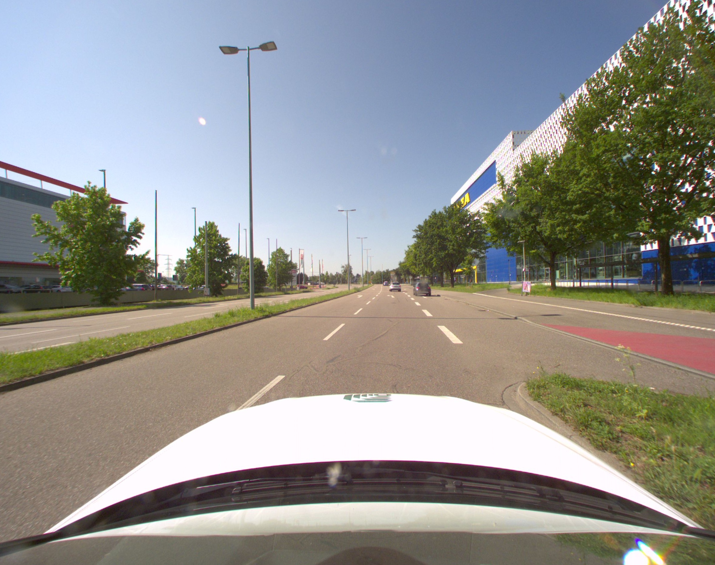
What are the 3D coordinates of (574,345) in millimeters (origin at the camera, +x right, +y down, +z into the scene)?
(5175, 1488, 6834)

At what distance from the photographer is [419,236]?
52.9m

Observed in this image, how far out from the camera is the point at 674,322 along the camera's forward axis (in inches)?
356

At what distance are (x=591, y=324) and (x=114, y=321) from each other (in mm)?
20200

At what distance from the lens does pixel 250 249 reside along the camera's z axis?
43.5 feet

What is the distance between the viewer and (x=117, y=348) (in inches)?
244

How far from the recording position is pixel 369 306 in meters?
18.0

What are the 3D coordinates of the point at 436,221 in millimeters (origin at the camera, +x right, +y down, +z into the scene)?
(14198, -10704, 52016)

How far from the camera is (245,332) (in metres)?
8.80

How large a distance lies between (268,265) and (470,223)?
1714 inches

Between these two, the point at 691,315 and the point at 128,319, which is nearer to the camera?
the point at 691,315

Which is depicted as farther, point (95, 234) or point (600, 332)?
point (95, 234)

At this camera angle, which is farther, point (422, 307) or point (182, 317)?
point (422, 307)

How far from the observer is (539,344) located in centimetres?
699

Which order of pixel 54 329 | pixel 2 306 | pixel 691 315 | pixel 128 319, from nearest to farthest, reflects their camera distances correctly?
pixel 691 315 < pixel 54 329 < pixel 128 319 < pixel 2 306

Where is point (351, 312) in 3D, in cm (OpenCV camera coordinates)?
(-28, 148, 1451)

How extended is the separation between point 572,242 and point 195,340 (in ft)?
106

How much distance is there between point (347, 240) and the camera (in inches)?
1690

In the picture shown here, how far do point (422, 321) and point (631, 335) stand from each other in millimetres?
6055

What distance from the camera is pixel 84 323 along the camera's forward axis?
14293 mm

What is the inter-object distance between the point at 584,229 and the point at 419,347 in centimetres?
2279

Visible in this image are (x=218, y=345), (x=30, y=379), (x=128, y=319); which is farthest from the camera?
(x=128, y=319)

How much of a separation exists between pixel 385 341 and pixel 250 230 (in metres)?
8.81
